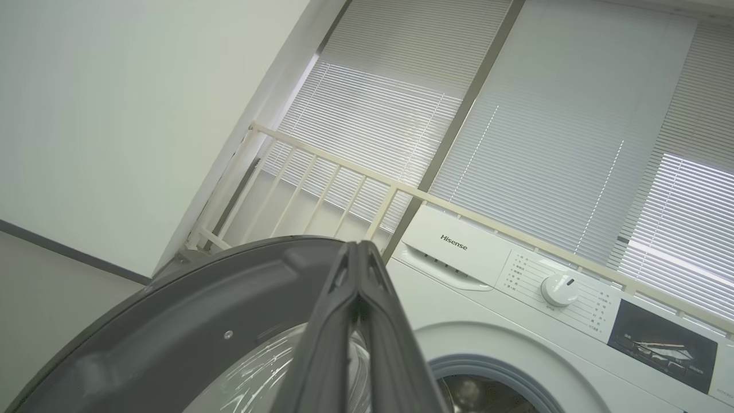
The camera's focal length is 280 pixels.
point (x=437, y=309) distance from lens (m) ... 0.54
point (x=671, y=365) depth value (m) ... 0.40
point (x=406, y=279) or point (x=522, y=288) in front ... point (x=522, y=288)
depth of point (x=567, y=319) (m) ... 0.46
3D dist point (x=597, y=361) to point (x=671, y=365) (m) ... 0.10
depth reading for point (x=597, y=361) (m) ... 0.43
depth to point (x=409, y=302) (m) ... 0.56
